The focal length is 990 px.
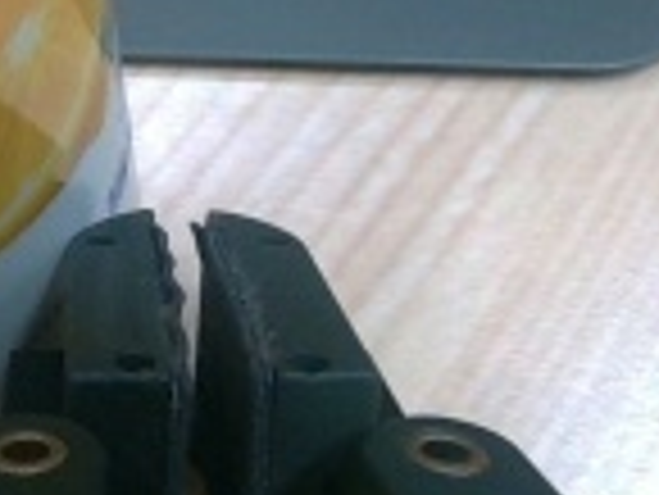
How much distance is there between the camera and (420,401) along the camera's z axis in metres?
0.11

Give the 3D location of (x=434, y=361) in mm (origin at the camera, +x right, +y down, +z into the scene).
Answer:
(11, 13, 115)

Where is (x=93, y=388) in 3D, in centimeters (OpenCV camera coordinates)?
(-1.7, 1.0, 6.9)

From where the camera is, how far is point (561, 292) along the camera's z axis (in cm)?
12.0

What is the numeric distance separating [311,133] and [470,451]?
6.2 centimetres

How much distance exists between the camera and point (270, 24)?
0.426 feet

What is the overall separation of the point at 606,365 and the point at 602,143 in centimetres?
2.8

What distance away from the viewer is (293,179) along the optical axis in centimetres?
12.3

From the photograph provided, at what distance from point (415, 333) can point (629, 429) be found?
2.4 centimetres

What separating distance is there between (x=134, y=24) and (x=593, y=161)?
5.9 cm

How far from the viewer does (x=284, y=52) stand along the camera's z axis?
12.8 centimetres

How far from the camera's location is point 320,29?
13.1cm

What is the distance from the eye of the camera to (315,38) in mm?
130

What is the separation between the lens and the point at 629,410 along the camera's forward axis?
0.12 metres

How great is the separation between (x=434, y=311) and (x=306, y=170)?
0.075ft

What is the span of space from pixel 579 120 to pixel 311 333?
0.06 metres

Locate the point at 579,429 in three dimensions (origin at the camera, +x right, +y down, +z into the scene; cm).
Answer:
(2.5, 1.9, 11.3)

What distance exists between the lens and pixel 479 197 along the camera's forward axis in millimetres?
124
